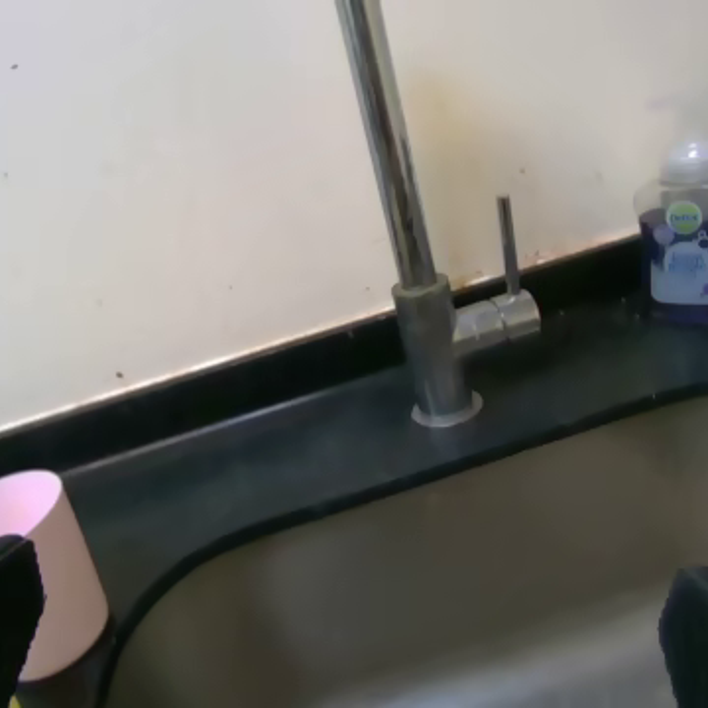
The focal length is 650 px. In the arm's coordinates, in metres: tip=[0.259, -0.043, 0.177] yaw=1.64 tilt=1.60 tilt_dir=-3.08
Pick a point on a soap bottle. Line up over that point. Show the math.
Soap bottle: at (699, 235)
Spot straight below the gripper: below the picture
Offset right in the picture ≈ 0.210 m
Offset up in the picture ≈ 0.364 m
Picture right, in the arm's axes = (cos(yaw), sin(yaw)) = (cos(1.64), sin(1.64)) = (-0.069, 0.998)
Picture up, in the arm's axes = (-sin(yaw), cos(yaw)) = (-0.998, -0.069)
Move = offset right · picture right + offset up · picture up = 0.210 · (-0.069, 0.998) + 0.364 · (-0.998, -0.069) = (-0.378, 0.184) m
Target = tip + move = (0.259, -0.043) + (-0.378, 0.184) = (-0.119, 0.141) m
Length of the move = √((-0.378)² + 0.184²) = 0.420 m
Lined up before the move (within 0.02 m)? 0.420 ≥ 0.02, so no
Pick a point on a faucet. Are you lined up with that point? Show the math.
Faucet: at (404, 219)
Spot straight below the gripper: below the picture
Offset right in the picture ≈ 0.018 m
Offset up in the picture ≈ 0.302 m
Picture right, in the arm's axes = (cos(yaw), sin(yaw)) = (cos(1.64), sin(1.64)) = (-0.069, 0.998)
Picture up, in the arm's axes = (-sin(yaw), cos(yaw)) = (-0.998, -0.069)
Move = offset right · picture right + offset up · picture up = 0.018 · (-0.069, 0.998) + 0.302 · (-0.998, -0.069) = (-0.303, -0.003) m
Target = tip + move = (0.259, -0.043) + (-0.303, -0.003) = (-0.044, -0.046) m
Length of the move = √((-0.303)² + (-0.003)²) = 0.303 m
Lined up (within 0.02 m)? 0.303 ≥ 0.02, so no
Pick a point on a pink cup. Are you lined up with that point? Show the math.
Pink cup: at (69, 585)
Spot straight below the gripper: below the picture
Offset right in the picture ≈ -0.181 m
Offset up in the picture ≈ 0.151 m
Picture right, in the arm's axes = (cos(yaw), sin(yaw)) = (cos(1.64), sin(1.64)) = (-0.069, 0.998)
Picture up, in the arm's axes = (-sin(yaw), cos(yaw)) = (-0.998, -0.069)
Move = offset right · picture right + offset up · picture up = -0.181 · (-0.069, 0.998) + 0.151 · (-0.998, -0.069) = (-0.138, -0.191) m
Target = tip + move = (0.259, -0.043) + (-0.138, -0.191) = (0.121, -0.234) m
Length of the move = √((-0.138)² + (-0.191)²) = 0.236 m
Lined up (within 0.02 m)? 0.236 ≥ 0.02, so no
